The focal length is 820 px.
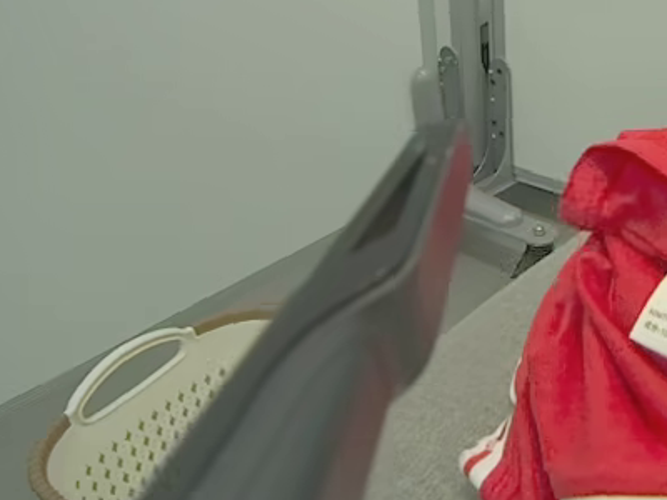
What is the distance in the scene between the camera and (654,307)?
0.869ft

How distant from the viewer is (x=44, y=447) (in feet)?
2.334

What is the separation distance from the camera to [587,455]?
0.264 meters

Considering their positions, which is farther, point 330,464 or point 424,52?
point 424,52

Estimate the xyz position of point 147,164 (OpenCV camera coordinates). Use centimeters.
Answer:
(-17.2, -8.7, 87.9)

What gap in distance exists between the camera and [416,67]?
3.486 ft

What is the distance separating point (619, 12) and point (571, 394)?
76.8cm

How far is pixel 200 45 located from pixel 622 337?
673 millimetres

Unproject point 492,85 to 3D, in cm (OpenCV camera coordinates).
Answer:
(21.6, -23.0, 114.8)

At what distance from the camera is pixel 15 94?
30.66 inches

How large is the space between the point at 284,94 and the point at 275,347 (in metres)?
0.887

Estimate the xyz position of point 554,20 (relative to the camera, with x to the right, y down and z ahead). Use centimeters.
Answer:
(27.3, -29.3, 101.1)

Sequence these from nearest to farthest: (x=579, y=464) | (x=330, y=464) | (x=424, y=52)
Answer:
(x=330, y=464) < (x=579, y=464) < (x=424, y=52)

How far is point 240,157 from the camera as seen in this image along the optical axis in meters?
0.942

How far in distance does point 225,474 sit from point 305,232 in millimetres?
965

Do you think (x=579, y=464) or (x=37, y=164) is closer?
(x=579, y=464)

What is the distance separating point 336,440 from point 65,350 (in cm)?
85.8

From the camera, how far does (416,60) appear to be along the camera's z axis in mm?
1058

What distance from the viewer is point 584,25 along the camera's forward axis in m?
0.977

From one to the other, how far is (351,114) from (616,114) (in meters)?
0.333

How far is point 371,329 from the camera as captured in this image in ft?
0.270

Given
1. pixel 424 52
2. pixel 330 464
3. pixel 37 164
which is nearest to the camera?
pixel 330 464
